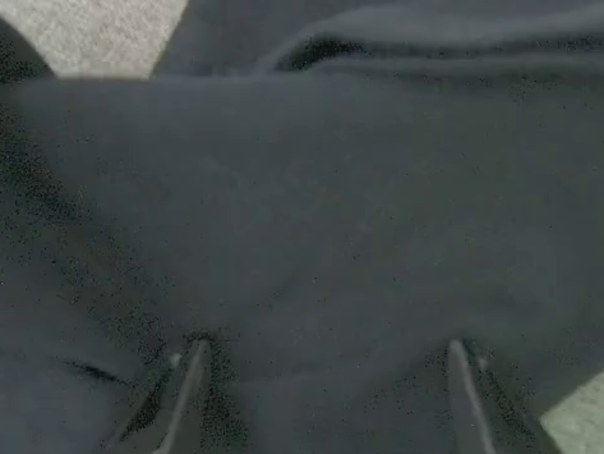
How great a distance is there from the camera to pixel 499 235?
10.4cm

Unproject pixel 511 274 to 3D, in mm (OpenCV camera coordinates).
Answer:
(35, 8, 104)

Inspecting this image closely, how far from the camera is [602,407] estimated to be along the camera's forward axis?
0.101 meters

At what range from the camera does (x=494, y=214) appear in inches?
4.09

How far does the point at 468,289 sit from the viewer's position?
10.4 centimetres

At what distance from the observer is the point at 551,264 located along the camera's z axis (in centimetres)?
10.4

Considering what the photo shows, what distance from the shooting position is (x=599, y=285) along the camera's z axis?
0.342 ft

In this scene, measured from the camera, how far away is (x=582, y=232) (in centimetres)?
10.5

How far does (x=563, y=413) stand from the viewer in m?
0.100

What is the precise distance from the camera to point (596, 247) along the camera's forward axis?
0.105m
